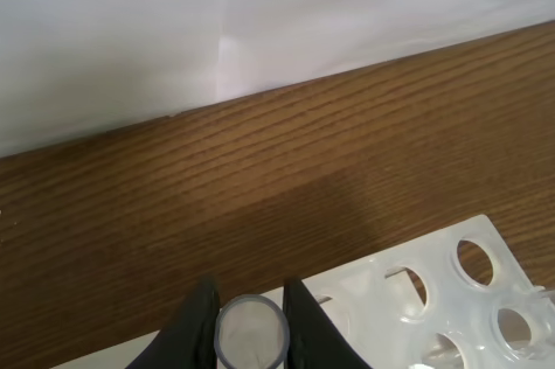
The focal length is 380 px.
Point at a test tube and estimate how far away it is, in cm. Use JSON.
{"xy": [251, 332], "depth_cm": 7.2}
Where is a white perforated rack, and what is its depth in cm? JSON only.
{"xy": [394, 328], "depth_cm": 12.4}
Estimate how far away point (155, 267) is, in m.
0.212
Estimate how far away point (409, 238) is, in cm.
23.7
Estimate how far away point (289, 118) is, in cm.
27.3
